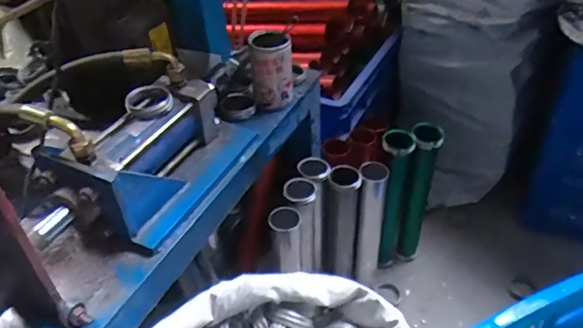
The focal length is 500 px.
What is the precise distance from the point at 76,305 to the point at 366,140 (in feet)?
2.08

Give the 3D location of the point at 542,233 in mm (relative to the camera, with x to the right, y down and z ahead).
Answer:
(614, 170, 1219)

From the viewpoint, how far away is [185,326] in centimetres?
52.6

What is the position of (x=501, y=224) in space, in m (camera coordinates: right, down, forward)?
(0.530, 0.153, 1.259)

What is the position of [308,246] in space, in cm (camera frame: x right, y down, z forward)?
(3.4, 15.8, 95.9)

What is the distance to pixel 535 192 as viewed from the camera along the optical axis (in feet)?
3.88

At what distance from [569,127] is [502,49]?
0.22m

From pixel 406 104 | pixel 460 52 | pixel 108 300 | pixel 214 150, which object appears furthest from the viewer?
pixel 406 104

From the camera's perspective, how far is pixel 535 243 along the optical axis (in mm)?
1236

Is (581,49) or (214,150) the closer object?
(214,150)

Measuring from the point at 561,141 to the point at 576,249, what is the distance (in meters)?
0.29

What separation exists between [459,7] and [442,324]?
2.222 ft

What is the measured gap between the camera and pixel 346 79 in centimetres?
112.3

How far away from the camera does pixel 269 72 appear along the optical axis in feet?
2.48

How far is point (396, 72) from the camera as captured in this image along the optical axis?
122.8 cm

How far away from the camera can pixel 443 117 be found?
121.4cm

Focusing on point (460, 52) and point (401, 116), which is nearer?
point (460, 52)

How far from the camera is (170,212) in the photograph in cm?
61.8

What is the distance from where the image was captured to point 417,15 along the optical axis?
1.13 metres

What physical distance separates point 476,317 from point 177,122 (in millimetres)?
781

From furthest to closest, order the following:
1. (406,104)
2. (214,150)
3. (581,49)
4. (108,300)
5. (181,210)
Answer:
(406,104)
(581,49)
(214,150)
(181,210)
(108,300)

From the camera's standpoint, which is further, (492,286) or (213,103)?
(492,286)

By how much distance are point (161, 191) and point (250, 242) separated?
0.53 meters
